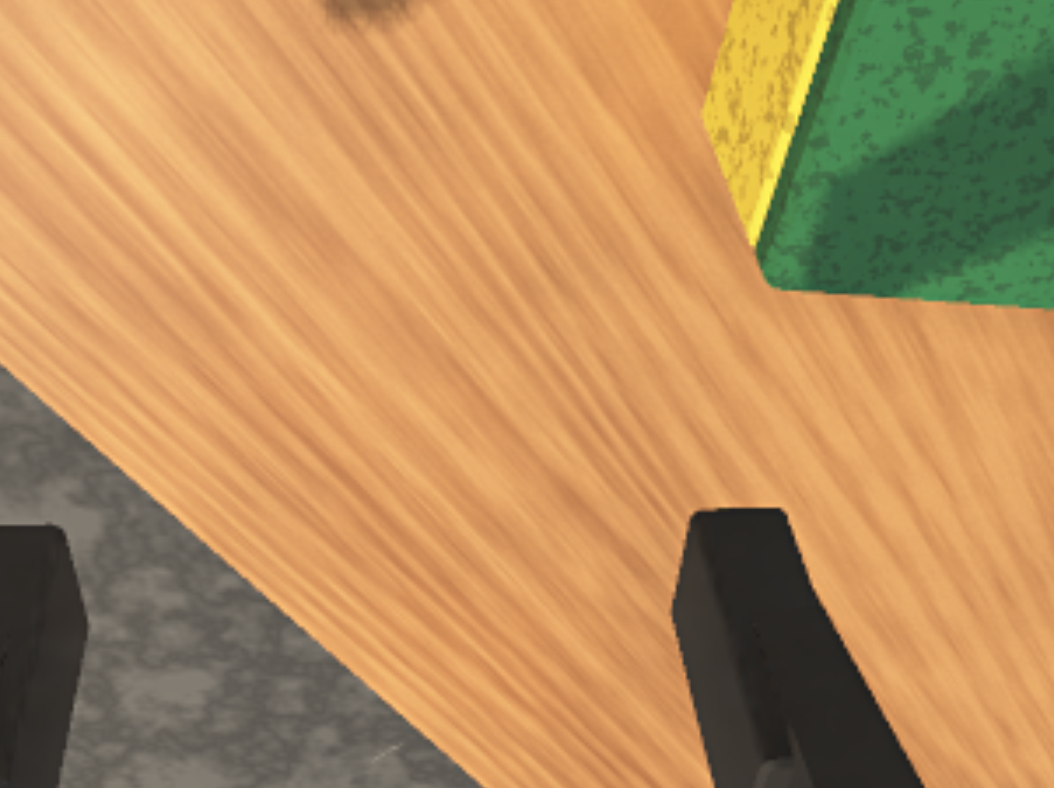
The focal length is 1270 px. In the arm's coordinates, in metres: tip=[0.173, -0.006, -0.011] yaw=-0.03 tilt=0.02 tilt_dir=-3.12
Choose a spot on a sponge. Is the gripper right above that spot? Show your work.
Sponge: pixel (1006, 5)
Going straight down, the gripper lands at: (379, 178)
Error right in the image ≈ 0.059 m
Error up in the image ≈ 0.041 m
Image right, in the arm's axes = (cos(yaw), sin(yaw)) = (cos(-0.03), sin(-0.03)) = (1.000, -0.030)
Image up, in the arm's axes = (-sin(yaw), cos(yaw)) = (0.030, 1.000)
Move = error right × image right + error up × image up = 0.059 × (1.000, -0.030) + 0.041 × (0.030, 1.000) = (0.060, 0.039) m
New position = tip + move = (0.173, -0.006) + (0.060, 0.039) = (0.233, 0.033) m
Distance to move = √(0.060² + 0.039²) = 0.072 m
Lined up (within 0.02 m)? 0.072 ≥ 0.02, so no
